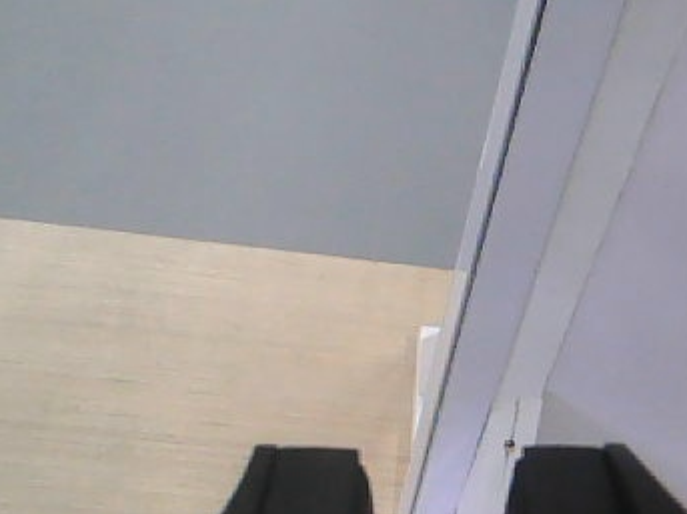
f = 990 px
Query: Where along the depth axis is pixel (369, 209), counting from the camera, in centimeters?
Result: 156.6
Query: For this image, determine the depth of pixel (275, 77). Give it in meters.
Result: 1.759
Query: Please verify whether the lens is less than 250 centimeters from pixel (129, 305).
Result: yes
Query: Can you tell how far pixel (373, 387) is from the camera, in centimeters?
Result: 132.2
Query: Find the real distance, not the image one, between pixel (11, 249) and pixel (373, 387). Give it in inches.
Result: 21.3
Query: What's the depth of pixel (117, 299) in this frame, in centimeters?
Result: 138.9
